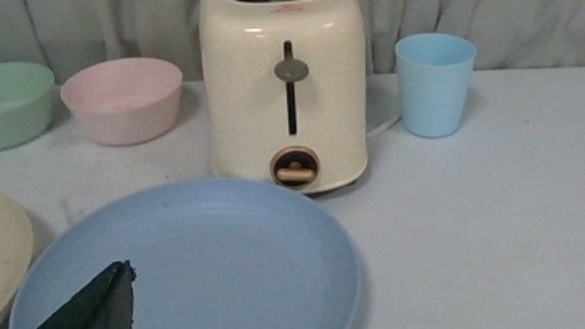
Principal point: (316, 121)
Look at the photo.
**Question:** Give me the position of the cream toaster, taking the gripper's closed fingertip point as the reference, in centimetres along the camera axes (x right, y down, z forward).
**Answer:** [-3.4, -7.0, 37.1]

